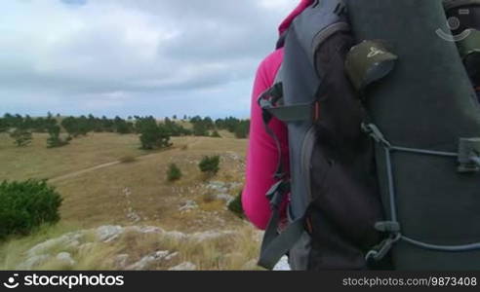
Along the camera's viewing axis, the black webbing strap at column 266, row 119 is 96.1 cm out.
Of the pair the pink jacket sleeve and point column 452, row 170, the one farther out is the pink jacket sleeve.
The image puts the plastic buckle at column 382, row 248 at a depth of 85.4 cm.
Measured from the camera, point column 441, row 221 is 82.9 cm away.
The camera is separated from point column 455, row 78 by 80.4 cm.
